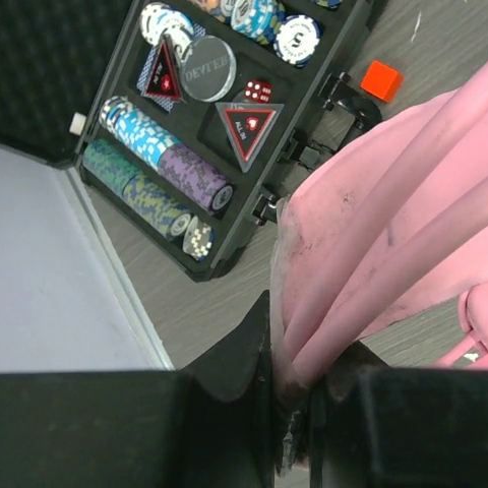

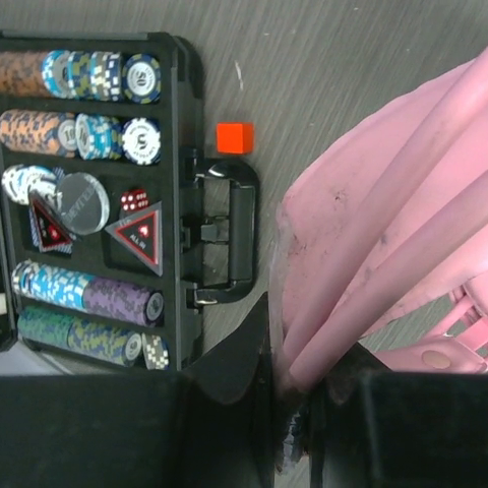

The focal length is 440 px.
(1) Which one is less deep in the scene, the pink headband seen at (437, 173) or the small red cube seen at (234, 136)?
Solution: That's the pink headband.
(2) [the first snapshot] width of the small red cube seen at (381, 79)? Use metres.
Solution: The small red cube seen at (381, 79): about 0.031 m.
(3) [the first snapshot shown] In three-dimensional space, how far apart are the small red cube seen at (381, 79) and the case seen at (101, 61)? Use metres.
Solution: Straight line: 0.298 m.
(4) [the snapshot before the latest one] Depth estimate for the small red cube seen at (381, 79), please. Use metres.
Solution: The depth is 0.371 m.
